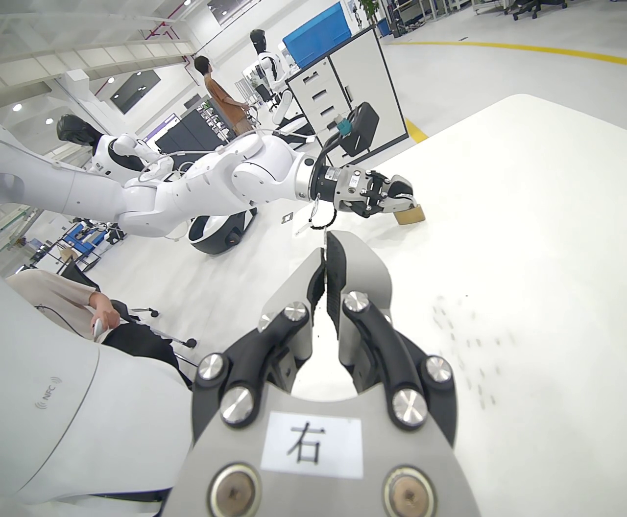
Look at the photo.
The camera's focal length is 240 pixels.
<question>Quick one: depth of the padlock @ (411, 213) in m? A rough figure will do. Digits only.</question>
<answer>0.38</answer>
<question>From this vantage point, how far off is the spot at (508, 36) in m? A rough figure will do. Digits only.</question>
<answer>2.45</answer>
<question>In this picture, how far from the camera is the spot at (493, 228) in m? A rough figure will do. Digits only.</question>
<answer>0.31</answer>
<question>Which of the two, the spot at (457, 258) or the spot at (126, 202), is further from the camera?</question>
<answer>spot at (126, 202)</answer>
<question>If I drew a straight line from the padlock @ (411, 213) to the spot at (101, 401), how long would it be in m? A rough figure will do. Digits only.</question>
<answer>0.53</answer>
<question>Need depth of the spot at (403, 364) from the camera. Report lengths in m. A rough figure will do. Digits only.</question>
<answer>0.07</answer>
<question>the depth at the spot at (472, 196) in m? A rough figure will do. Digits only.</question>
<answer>0.36</answer>
